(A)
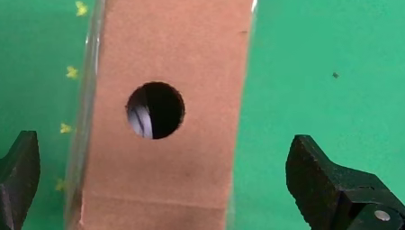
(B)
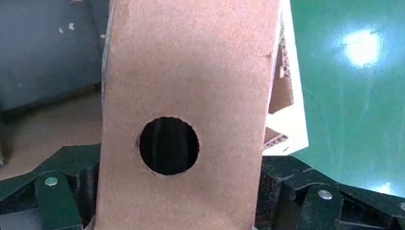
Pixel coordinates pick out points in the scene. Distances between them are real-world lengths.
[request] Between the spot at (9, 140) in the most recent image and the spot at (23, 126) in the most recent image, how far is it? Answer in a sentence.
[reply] The direct distance between the spot at (23, 126) in the most recent image and the spot at (9, 140) in the most recent image works out to 3.5 cm.
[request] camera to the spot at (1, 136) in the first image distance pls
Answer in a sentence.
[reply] The estimated depth of the spot at (1, 136) in the first image from the camera is 31.0 cm.
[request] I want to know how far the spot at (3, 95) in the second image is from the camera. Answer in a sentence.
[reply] Measured from the camera, the spot at (3, 95) in the second image is 52.6 cm away.
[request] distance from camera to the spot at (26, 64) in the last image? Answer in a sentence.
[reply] By my estimate, the spot at (26, 64) in the last image is 53.1 cm from the camera.
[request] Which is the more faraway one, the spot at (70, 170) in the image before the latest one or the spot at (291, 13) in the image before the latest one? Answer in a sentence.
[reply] Of the spot at (70, 170) in the image before the latest one and the spot at (291, 13) in the image before the latest one, the more distant from the viewpoint is the spot at (291, 13) in the image before the latest one.
